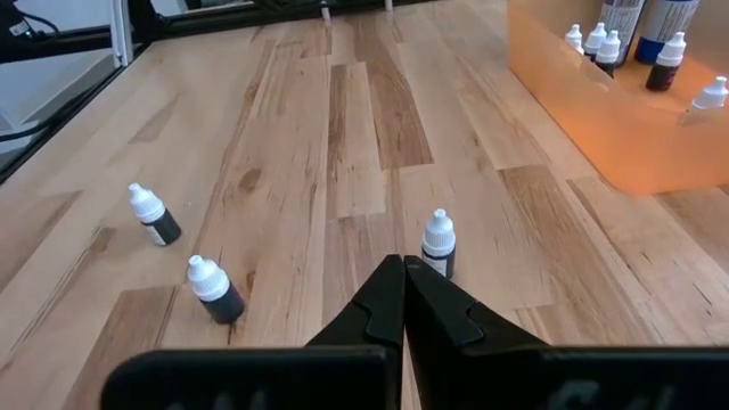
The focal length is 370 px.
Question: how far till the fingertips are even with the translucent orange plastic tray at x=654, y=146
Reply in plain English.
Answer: Roughly 5.0 inches.

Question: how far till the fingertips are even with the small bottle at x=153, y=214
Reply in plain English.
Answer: Roughly 5.3 inches.

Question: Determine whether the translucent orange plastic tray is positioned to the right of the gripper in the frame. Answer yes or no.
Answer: yes

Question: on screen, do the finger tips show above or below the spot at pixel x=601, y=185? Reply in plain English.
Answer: In the picture, the finger tips are below the spot at pixel x=601, y=185.

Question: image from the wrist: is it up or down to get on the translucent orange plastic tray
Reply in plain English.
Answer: Nudge it up.

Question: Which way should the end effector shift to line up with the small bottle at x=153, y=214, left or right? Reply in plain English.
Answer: Left, I think.

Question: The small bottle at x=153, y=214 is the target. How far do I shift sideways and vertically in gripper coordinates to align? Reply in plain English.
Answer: Shift 6.1 inches left and 1.5 inches down.

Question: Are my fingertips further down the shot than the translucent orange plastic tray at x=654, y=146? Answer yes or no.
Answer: Yes.

